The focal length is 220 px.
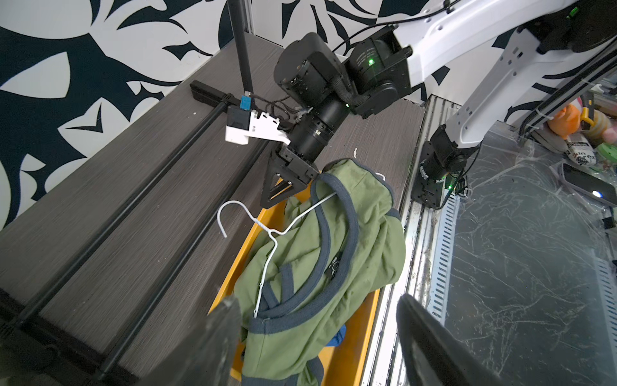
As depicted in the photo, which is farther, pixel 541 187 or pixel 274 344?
pixel 541 187

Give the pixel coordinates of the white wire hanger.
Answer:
(267, 229)

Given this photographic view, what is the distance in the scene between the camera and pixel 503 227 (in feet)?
1.76

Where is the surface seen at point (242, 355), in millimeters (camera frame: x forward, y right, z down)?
(319, -108, 235)

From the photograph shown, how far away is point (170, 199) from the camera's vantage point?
0.48 metres

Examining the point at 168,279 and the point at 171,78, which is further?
the point at 171,78

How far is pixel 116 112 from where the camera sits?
0.54m

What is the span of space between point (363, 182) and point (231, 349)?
300mm

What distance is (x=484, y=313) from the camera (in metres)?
0.44

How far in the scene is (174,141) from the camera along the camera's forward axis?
552mm

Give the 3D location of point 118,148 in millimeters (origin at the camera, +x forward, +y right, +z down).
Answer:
(524, -479, -84)

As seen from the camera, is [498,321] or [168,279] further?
[498,321]

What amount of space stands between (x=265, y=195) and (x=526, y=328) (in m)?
0.57

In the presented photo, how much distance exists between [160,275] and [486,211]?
75.2 centimetres

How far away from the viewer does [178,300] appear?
39.6 centimetres

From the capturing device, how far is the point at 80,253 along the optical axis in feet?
1.26

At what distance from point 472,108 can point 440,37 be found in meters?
0.22

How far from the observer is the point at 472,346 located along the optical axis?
41.0 cm
